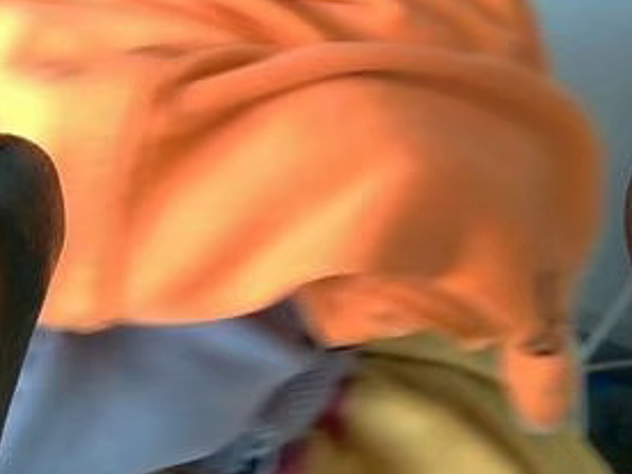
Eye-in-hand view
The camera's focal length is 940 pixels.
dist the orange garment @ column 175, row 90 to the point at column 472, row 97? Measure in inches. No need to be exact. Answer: About 3 in.
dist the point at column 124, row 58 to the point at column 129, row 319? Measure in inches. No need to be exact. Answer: About 2 in.
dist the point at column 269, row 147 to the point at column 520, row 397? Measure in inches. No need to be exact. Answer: About 4 in.
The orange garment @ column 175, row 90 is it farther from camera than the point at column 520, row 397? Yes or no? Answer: No.
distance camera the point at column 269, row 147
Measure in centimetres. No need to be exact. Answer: About 19 cm.
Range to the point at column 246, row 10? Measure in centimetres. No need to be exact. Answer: About 23 cm.
